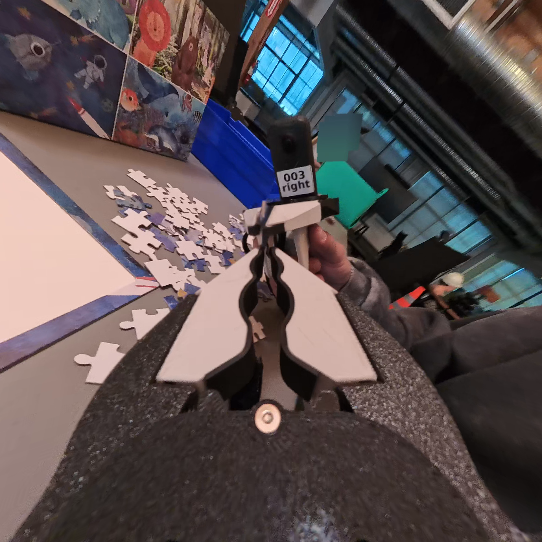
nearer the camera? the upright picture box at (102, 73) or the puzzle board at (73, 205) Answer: The puzzle board
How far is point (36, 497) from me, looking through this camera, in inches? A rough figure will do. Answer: 4 inches
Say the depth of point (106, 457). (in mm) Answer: 49 millimeters
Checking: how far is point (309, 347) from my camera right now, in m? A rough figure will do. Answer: 0.07 meters
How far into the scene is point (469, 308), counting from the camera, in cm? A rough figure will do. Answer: 279 centimeters
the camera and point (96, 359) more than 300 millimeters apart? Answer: No
